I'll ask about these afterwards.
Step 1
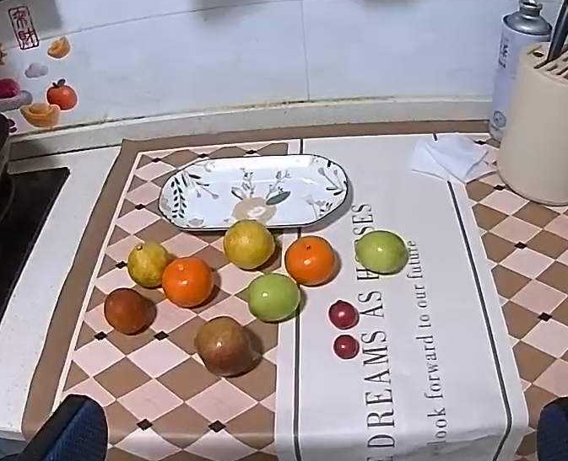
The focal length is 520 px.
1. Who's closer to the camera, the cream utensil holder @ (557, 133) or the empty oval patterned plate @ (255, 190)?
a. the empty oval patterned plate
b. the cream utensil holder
b. the cream utensil holder
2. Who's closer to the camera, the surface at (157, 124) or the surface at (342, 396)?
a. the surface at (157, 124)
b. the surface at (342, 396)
b. the surface at (342, 396)
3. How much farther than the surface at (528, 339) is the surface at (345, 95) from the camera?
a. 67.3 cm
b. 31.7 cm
b. 31.7 cm
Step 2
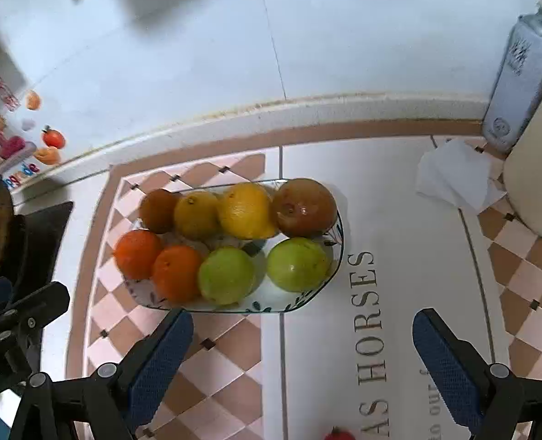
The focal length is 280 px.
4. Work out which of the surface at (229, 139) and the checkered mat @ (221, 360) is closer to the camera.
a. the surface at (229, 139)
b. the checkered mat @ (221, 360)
b. the checkered mat @ (221, 360)
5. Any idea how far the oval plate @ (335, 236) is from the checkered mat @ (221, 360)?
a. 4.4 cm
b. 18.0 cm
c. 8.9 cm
b. 18.0 cm
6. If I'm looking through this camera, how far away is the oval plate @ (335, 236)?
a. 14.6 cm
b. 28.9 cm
b. 28.9 cm
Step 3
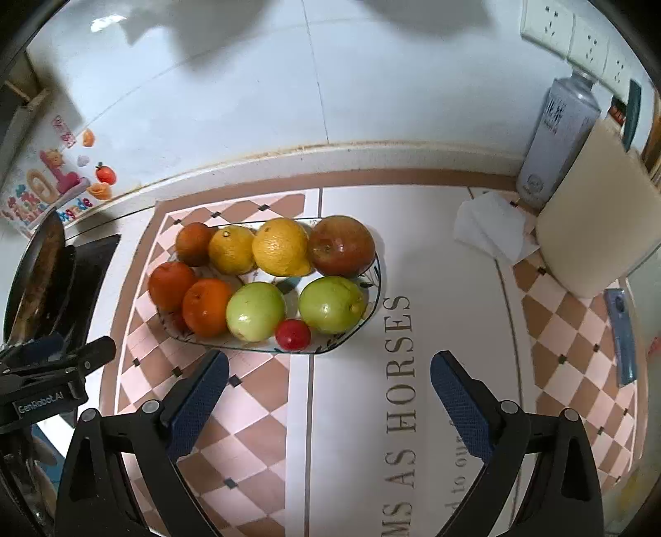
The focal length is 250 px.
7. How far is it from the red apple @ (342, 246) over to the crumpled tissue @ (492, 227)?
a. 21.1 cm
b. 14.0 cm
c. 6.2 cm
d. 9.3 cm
a. 21.1 cm
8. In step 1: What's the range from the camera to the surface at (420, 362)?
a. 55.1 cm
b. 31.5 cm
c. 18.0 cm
a. 55.1 cm
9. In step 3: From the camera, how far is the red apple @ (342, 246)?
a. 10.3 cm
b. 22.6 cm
b. 22.6 cm
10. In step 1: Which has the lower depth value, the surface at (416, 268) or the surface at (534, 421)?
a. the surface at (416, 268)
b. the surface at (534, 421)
b. the surface at (534, 421)
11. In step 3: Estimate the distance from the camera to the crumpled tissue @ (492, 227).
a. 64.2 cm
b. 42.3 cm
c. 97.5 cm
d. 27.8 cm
d. 27.8 cm
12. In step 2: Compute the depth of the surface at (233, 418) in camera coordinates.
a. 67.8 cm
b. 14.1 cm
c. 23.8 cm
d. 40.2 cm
c. 23.8 cm
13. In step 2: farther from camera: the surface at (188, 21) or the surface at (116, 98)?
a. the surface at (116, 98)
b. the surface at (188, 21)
a. the surface at (116, 98)
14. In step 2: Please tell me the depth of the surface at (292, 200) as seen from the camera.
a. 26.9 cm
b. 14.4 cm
a. 26.9 cm
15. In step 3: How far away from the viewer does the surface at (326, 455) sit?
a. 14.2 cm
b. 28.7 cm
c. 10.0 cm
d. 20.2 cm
d. 20.2 cm
